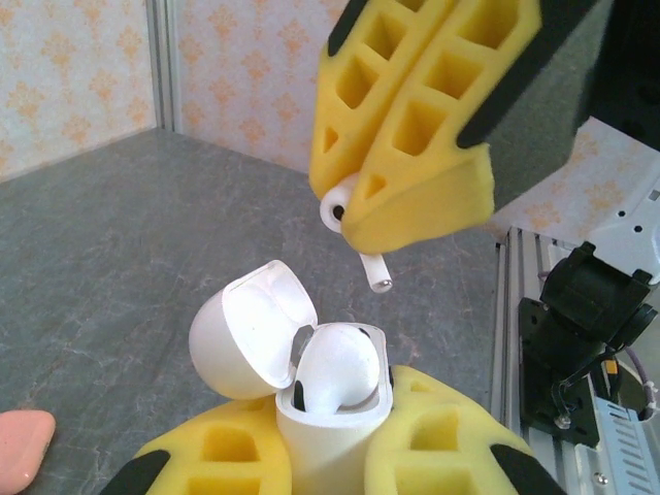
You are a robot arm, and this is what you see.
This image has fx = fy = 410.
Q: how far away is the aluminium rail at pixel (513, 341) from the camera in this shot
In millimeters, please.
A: 480
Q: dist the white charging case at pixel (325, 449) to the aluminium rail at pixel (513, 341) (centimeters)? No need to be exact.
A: 48
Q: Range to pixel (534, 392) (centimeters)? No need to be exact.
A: 41
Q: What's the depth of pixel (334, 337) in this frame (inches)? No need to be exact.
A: 3
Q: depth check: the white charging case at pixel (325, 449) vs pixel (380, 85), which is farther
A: pixel (380, 85)
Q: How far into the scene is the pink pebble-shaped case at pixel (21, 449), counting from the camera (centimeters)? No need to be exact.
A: 28
